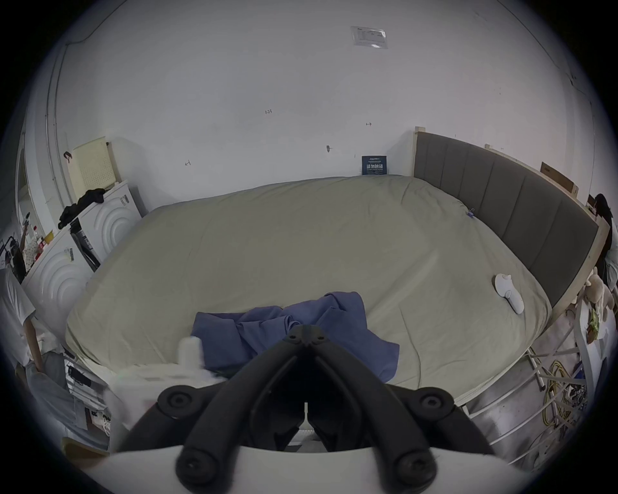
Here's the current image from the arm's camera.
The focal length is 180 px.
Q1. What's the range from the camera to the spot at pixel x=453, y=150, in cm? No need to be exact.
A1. About 61 centimetres.

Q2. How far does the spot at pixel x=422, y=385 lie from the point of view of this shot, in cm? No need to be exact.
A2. The depth is 22 centimetres.

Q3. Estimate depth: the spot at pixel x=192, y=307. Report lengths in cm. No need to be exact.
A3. Close to 40 centimetres.

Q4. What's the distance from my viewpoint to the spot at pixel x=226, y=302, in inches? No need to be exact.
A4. I'd say 16 inches.

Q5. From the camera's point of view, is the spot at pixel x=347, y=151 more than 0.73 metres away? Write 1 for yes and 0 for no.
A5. 1

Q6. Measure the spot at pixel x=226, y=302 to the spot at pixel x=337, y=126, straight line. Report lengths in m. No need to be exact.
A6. The distance is about 1.11 metres.

